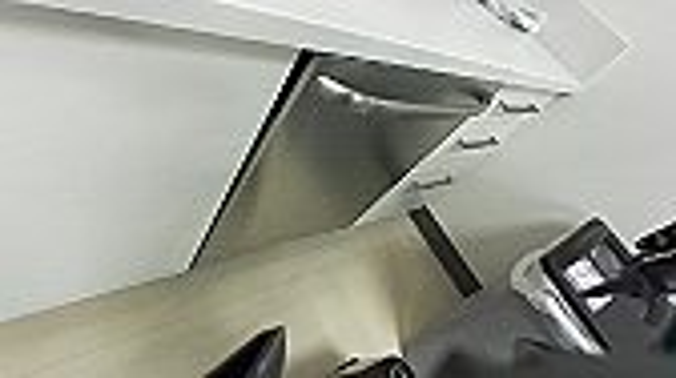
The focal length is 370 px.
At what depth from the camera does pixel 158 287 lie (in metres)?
1.022

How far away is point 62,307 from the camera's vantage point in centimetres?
89.2

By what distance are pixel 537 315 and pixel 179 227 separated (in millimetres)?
848

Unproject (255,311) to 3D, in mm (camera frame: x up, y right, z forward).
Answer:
(-380, -253, 1124)

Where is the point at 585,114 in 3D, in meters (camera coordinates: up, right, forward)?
(0.249, 0.831, 1.224)

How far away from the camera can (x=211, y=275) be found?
1120mm

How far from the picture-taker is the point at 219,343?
1.016m

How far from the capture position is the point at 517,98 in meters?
1.088

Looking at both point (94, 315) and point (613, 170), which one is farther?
point (613, 170)

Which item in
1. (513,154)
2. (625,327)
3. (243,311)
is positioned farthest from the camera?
(513,154)

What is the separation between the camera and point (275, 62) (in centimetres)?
50.6

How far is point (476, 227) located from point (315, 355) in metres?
0.874

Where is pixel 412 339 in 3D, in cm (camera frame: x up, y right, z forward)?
(-54.6, 27.0, 131.5)

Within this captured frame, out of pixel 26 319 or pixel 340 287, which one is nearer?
pixel 26 319

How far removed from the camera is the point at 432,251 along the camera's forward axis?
1747 millimetres

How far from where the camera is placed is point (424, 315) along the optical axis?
1.484 m

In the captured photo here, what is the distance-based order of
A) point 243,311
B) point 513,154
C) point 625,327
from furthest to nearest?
1. point 513,154
2. point 243,311
3. point 625,327

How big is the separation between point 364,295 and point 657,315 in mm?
849

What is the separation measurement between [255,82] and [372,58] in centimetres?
17.8

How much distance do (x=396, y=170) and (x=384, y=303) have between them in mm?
585

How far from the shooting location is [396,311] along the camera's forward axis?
141.8 cm

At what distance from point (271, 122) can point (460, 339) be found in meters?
0.876

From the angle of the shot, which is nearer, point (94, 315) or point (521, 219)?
point (94, 315)
